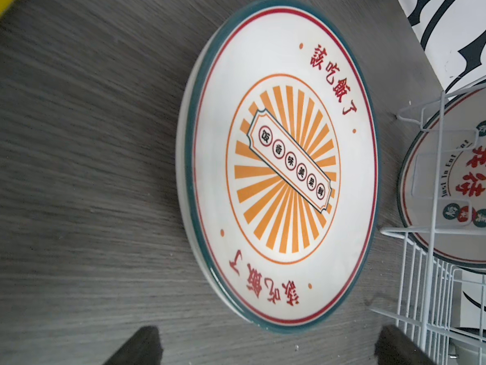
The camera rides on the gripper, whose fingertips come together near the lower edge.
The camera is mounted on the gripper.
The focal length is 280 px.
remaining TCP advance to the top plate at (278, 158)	12 cm
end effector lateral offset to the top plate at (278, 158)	right by 1 cm
